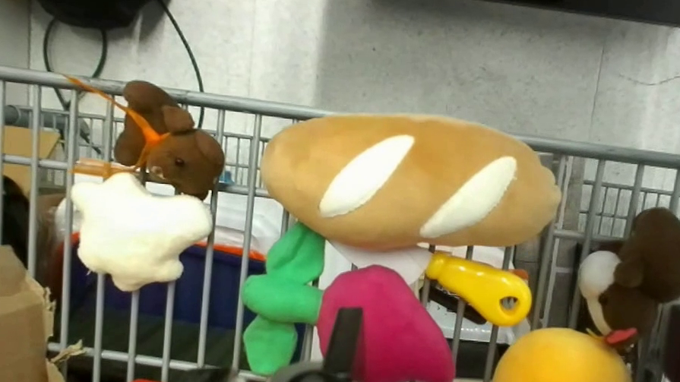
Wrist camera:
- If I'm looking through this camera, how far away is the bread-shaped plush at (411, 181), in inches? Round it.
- 9 inches.
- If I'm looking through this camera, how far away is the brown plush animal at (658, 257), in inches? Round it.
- 10 inches.
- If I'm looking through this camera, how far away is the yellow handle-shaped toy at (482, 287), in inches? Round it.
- 11 inches.
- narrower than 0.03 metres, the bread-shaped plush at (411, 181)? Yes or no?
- No.
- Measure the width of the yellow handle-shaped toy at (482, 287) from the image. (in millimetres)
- 23 millimetres.
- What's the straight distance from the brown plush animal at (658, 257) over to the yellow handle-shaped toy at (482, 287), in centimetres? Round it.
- 8 centimetres.
